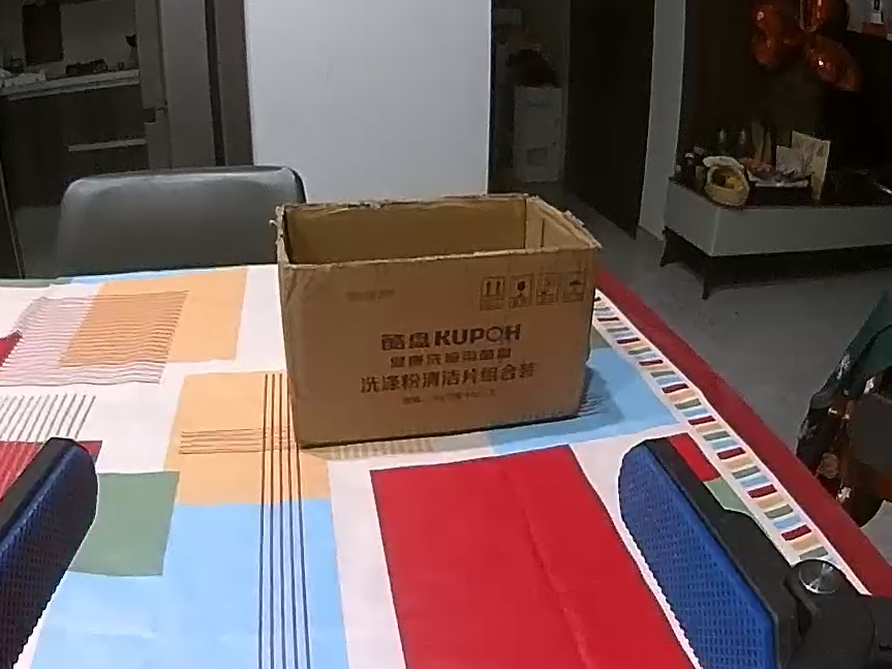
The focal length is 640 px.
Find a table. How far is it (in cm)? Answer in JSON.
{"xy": [177, 595], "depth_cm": 34.4}
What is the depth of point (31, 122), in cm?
329.0
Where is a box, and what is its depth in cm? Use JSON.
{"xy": [435, 320], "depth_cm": 44.7}
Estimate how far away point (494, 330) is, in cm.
45.6
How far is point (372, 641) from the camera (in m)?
0.314
